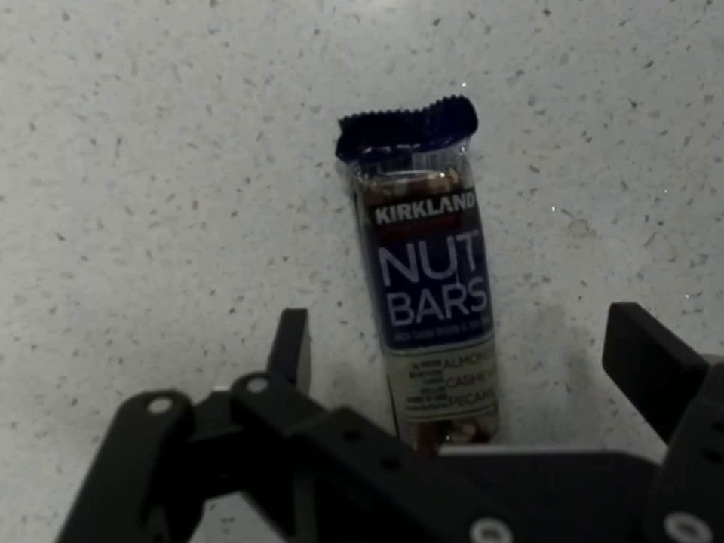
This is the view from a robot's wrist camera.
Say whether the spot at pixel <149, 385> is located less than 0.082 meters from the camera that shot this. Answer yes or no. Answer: No
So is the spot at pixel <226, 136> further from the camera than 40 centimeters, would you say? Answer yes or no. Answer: No
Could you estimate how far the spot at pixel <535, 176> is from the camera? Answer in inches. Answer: Around 7.0 inches
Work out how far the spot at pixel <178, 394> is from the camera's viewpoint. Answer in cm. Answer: Around 10.9 centimeters
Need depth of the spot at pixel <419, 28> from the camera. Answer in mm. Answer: Around 170 millimeters
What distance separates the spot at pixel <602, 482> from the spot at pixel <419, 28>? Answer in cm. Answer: Around 13.8 centimeters
